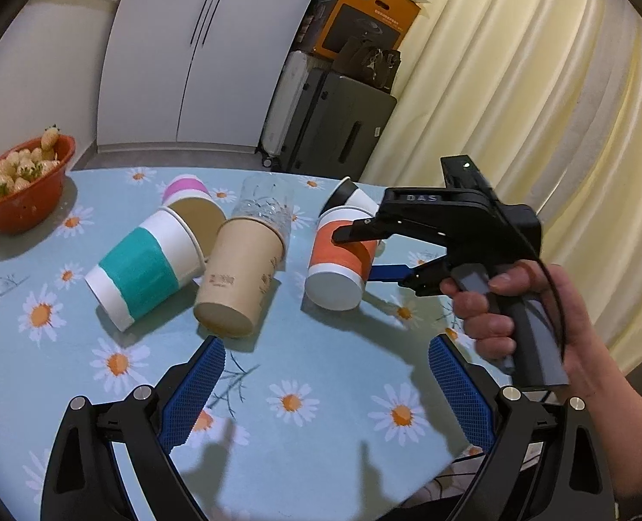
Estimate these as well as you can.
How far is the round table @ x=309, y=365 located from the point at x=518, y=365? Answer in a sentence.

In the real scene, the round table @ x=309, y=365 and the point at x=518, y=365 are separated by 16.8 centimeters, point to point.

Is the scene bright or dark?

Bright, with soft shadows

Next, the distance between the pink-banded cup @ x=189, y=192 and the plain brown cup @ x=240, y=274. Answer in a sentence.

The actual distance between the pink-banded cup @ x=189, y=192 and the plain brown cup @ x=240, y=274 is close to 9.9 centimeters.

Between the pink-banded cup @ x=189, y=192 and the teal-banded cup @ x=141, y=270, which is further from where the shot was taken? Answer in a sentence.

Of the two, the teal-banded cup @ x=141, y=270 and the pink-banded cup @ x=189, y=192, the farther is the pink-banded cup.

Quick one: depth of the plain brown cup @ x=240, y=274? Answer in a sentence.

From the lens, the plain brown cup @ x=240, y=274 is about 19.4 centimeters away.

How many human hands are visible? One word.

One

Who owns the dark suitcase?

Can't tell from the photo

